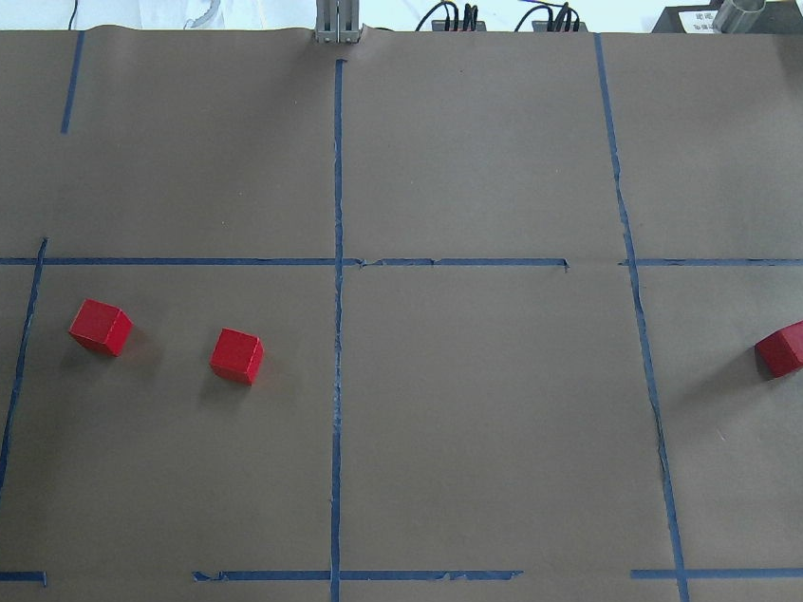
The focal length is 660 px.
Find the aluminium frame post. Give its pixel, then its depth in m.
(337, 21), 0.992 m
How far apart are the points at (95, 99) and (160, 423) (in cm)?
50.9
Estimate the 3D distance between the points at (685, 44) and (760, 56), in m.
0.12
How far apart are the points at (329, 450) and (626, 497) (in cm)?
35.8
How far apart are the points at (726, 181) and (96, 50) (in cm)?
95.2
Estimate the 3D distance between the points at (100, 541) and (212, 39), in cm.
75.2
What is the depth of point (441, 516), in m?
0.78
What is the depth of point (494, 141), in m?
0.97
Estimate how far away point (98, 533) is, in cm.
77.2
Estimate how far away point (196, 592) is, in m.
0.75
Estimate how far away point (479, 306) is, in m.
0.88
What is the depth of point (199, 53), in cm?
102.1
